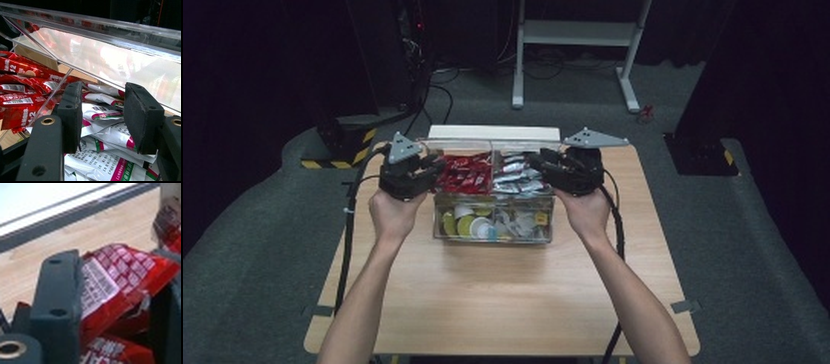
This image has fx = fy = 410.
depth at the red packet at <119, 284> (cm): 9.2
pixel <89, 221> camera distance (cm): 51.0
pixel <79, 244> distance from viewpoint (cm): 48.0
